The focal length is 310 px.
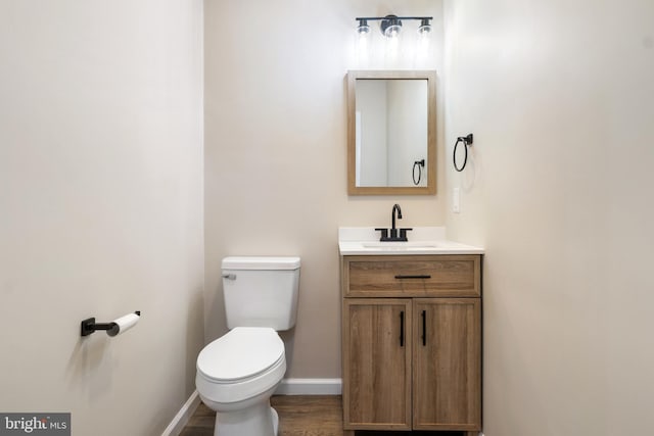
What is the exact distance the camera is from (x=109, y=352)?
1.11m

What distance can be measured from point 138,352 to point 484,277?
5.06 ft

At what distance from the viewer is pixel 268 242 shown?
1.97 metres

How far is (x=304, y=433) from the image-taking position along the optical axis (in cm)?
159

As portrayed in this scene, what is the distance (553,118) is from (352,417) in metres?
1.47

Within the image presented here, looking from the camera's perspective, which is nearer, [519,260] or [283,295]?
[519,260]

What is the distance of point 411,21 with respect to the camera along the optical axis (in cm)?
198

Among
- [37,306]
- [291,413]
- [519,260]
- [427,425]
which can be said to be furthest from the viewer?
[291,413]

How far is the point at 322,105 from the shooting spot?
197 centimetres

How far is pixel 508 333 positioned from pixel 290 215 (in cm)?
129

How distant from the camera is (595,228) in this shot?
79 centimetres

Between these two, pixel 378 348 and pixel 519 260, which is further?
pixel 378 348

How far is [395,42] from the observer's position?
1.95 meters

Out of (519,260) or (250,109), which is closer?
(519,260)

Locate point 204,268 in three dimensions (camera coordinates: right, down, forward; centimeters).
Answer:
(-78, 32, 198)

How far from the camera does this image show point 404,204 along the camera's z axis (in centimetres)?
200

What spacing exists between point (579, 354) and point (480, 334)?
2.08ft

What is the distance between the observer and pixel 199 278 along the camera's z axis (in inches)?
75.7

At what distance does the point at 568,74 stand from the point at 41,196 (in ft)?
4.87

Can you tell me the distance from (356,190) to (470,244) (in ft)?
2.41

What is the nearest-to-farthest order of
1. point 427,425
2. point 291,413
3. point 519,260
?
point 519,260 → point 427,425 → point 291,413

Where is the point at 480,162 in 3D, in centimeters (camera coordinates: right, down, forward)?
(73, -26, 147)

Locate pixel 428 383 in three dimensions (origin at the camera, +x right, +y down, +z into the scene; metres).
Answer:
(0.48, 0.78, 1.46)
